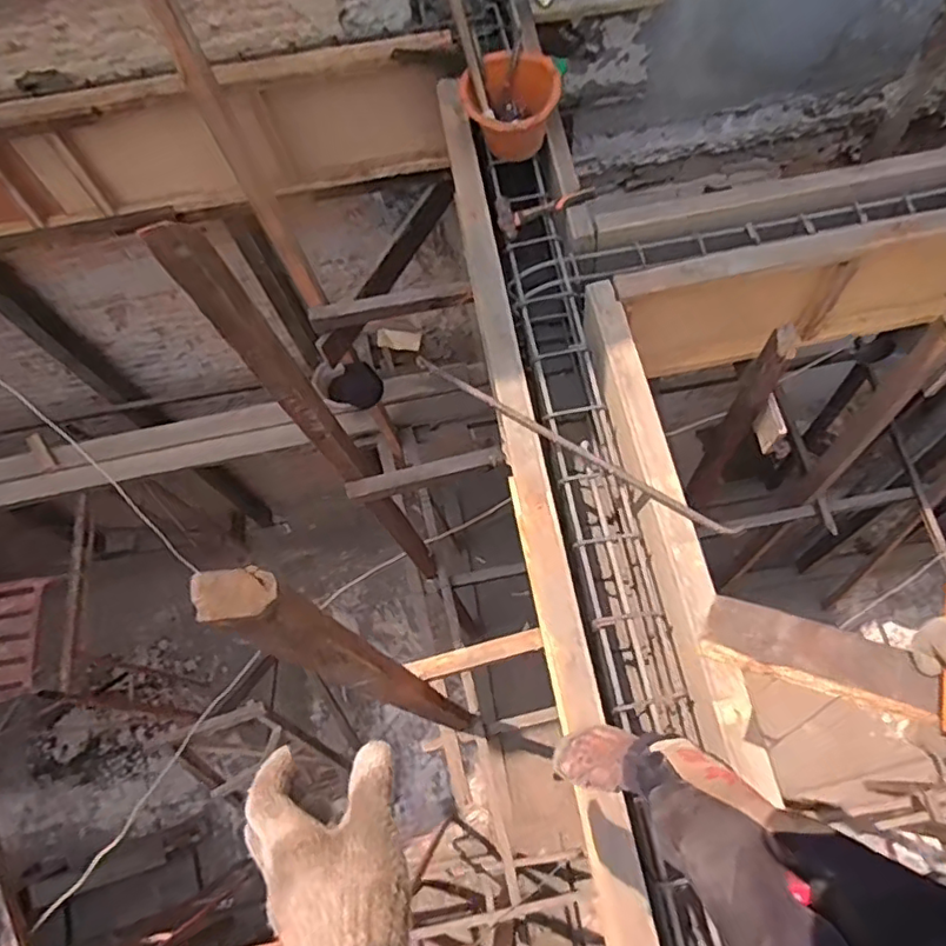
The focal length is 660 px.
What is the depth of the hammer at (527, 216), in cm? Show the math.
Opposite edges: (495, 204), (595, 196)
Actual span across the view: about 25.4 cm
Span in the image = sqrt((595 - 495)^2 + (204 - 196)^2) = 100 px
Distance = focal length * actual span / span in the image = 660 * 25.4 / 100 = 167.6 cm
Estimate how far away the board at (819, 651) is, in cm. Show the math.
Opposite edges: (705, 623), (937, 693)
Actual span across the view: about 21.5 cm
Span in the image = sqrt((937 - 705)^2 + (693 - 623)^2) = 242 px
Distance = focal length * actual span / span in the image = 660 * 21.5 / 242 = 58.6 cm
